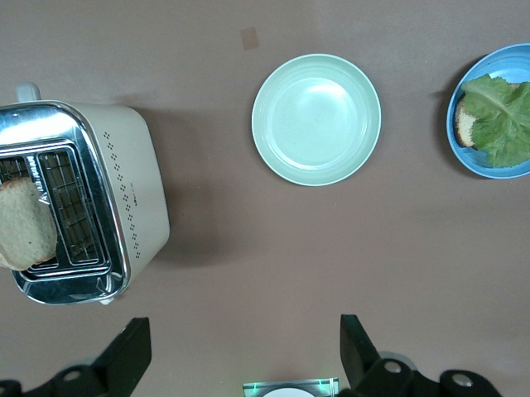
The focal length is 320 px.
- Should an alarm that triggers when the toaster is right of the gripper in the camera view stay silent? Format: JSON
- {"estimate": "yes"}
- Turning the photo upside down by flipping it top to bottom, on which side would the toaster appear, right or left? Format: JSON
- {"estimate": "left"}
